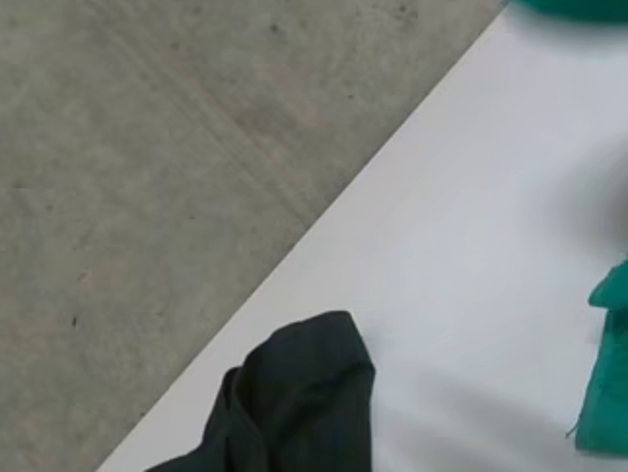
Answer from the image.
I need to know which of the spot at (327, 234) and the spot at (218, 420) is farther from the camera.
the spot at (327, 234)
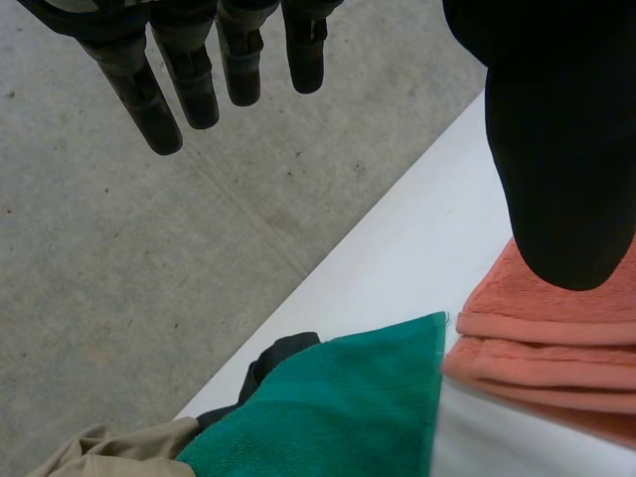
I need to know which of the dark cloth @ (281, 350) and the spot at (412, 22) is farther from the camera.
the spot at (412, 22)
